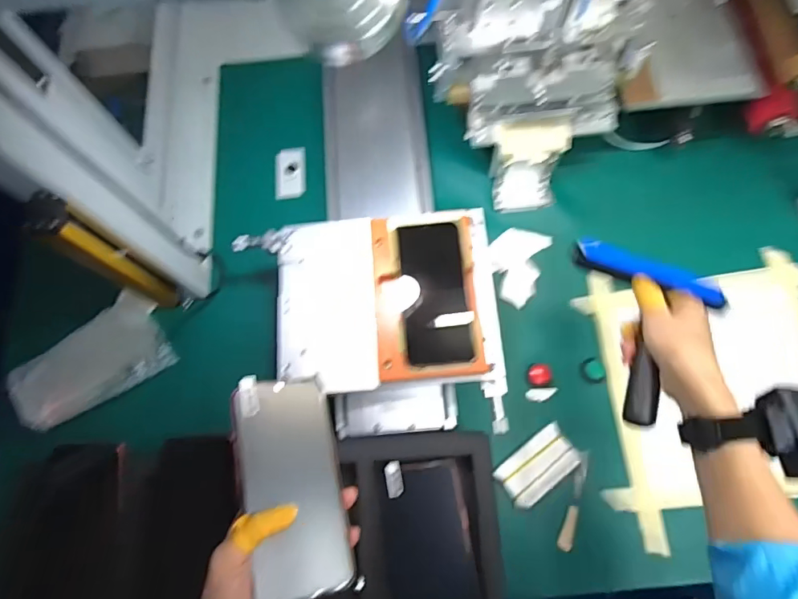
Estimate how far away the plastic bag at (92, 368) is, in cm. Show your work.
Edge pixels: (11, 404), (157, 321)
Real size ≈ 22.1 cm
Size in the image = sqrt((157 - 11)^2 + (404 - 321)^2) = 168 px
Focal length ≈ 480 px
Distance = focal length * real size / size in the image = 480 * 22.1 / 168 = 63.1 cm
